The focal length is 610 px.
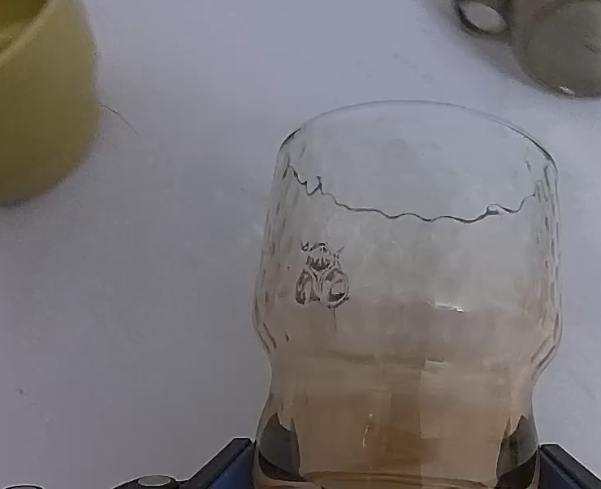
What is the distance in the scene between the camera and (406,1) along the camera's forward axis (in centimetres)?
27.1

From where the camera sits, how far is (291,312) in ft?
0.400

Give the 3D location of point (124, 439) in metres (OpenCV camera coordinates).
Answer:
(-0.059, 0.061, 0.185)

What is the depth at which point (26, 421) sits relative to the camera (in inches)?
7.42

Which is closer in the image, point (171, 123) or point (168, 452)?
point (168, 452)

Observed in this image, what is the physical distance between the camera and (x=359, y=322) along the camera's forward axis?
0.377 ft

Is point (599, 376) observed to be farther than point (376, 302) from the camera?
Yes

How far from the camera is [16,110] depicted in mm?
183

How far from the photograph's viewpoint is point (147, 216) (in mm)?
222

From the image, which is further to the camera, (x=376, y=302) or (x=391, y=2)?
(x=391, y=2)

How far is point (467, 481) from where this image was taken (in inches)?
4.10

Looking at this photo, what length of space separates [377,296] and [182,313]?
4.14 inches

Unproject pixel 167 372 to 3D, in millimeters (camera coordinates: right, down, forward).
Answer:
(-45, 41, 195)

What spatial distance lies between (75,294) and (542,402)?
16.7cm

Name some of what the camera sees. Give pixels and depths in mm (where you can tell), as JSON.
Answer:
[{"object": "glass", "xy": [409, 304]}, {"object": "table", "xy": [53, 385], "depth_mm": 194}]

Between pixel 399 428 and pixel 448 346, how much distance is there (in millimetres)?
18

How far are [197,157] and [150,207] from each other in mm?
27

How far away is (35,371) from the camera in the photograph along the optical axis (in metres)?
0.197
